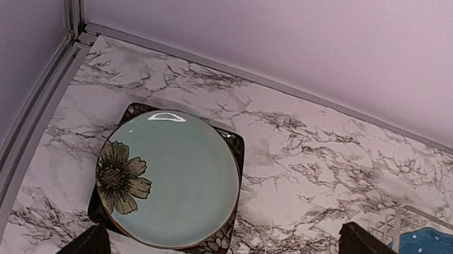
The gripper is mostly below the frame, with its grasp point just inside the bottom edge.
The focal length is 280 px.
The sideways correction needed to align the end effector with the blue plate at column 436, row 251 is 31.5 centimeters to the right.
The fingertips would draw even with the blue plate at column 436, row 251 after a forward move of 10.4 centimeters.
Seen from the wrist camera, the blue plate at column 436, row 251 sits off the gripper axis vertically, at 23.3 centimeters down.
